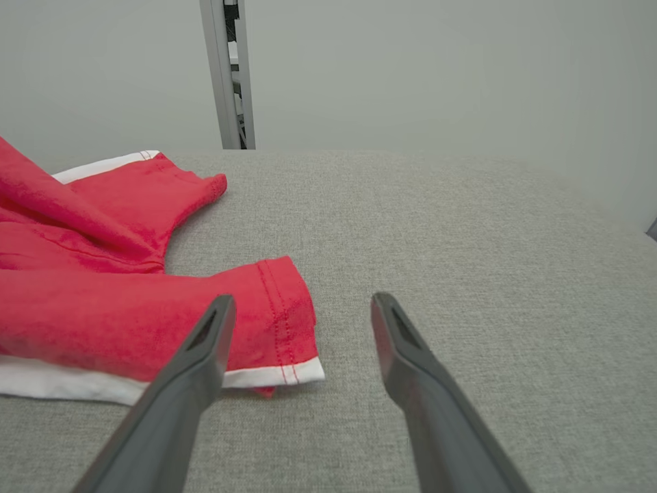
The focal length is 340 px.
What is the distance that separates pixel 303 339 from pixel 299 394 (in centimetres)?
2.4

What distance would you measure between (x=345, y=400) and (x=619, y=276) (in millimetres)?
206

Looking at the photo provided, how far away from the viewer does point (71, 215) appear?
192 mm

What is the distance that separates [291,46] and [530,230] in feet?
1.526

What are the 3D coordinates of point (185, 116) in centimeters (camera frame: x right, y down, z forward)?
(-26.0, -23.7, 59.0)

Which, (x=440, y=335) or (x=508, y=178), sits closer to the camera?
(x=440, y=335)

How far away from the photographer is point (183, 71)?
54.5 cm

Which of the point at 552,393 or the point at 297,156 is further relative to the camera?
the point at 297,156

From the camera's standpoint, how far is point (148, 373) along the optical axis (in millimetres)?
128

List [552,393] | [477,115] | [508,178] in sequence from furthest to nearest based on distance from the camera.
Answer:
[477,115] → [508,178] → [552,393]

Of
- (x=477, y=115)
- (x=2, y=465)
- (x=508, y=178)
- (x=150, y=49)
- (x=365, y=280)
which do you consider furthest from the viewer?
(x=477, y=115)

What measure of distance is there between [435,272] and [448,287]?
0.013 metres

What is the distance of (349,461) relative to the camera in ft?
0.428

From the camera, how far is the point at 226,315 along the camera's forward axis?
0.295 feet

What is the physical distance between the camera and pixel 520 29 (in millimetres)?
547

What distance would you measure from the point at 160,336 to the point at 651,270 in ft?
1.001

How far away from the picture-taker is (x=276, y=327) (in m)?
0.143

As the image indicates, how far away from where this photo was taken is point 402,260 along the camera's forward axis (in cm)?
22.8

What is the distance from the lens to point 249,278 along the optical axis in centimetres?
15.1

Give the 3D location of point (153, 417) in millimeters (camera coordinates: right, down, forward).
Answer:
(-33, 33, 62)

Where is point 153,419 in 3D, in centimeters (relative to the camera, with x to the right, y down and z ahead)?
(-3.3, 3.3, 6.1)

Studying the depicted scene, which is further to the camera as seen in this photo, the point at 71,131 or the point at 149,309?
the point at 71,131

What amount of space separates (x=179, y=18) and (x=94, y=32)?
0.461 feet
